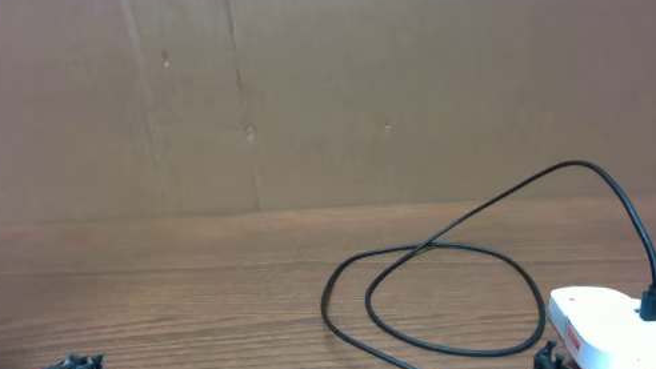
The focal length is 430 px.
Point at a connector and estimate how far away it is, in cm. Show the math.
Pixel: (655, 297)
Edge pixels: (654, 285), (654, 320)
Size in the image = 320 − 285 = 35 px
Real size ≈ 2.3 cm
Distance = focal length × real size / size in the image = 430 × 2.3 / 35 = 28.3 cm
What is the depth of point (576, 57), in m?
0.534
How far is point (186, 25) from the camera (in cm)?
56.6
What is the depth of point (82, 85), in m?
0.613
